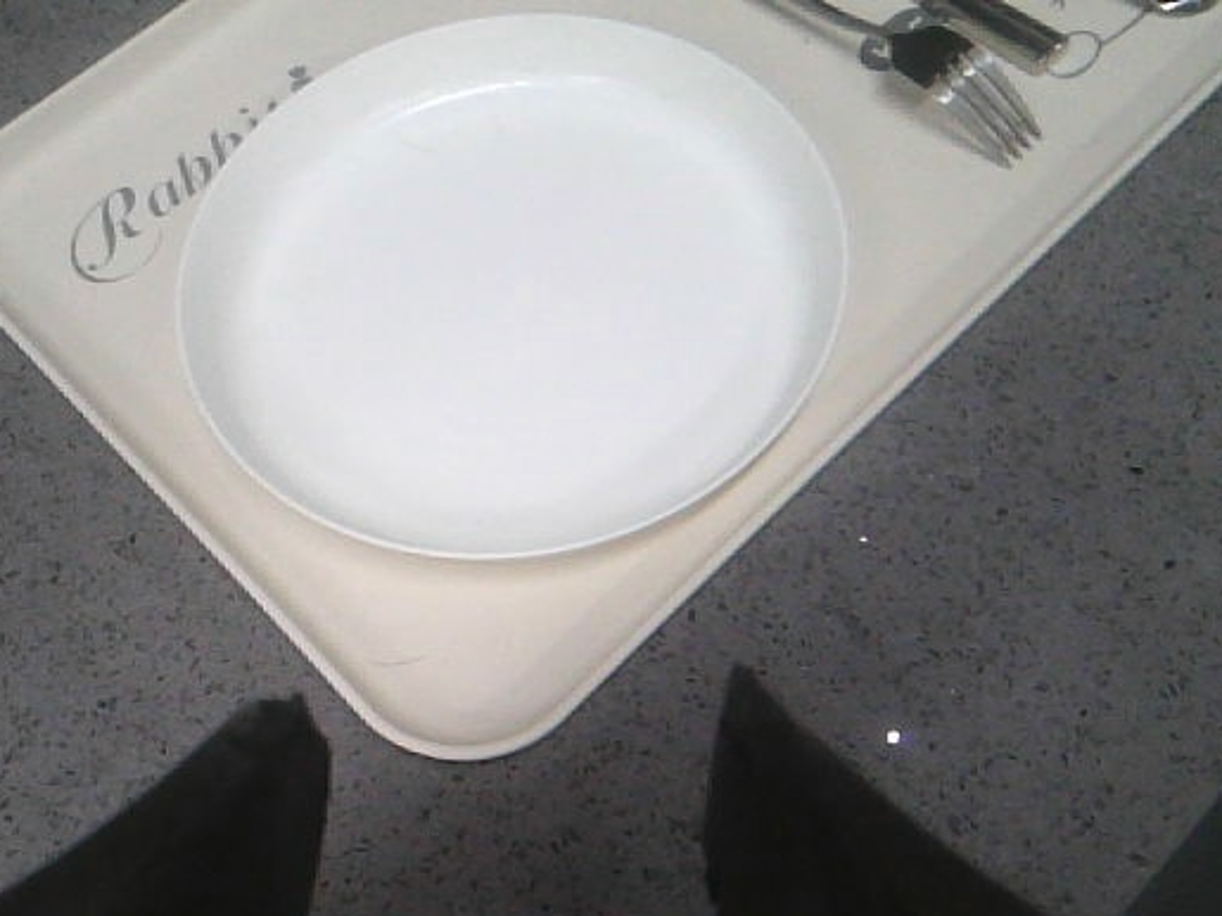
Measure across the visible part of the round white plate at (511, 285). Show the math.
Real span ≈ 18.4 cm
Edges: (181, 285), (843, 285)
Span in the image = 843 − 181 = 662 px
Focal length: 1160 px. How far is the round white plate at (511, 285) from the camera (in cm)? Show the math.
Depth = focal length × real span / span in the image = 1160 × 18.4 / 662 = 32.2 cm
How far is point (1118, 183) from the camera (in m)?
0.335
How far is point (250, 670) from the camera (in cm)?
29.7
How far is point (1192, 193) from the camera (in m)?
0.332
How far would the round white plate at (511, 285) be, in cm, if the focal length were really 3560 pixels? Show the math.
Depth = focal length × real span / span in the image = 3560 × 18.4 / 662 = 98.9 cm
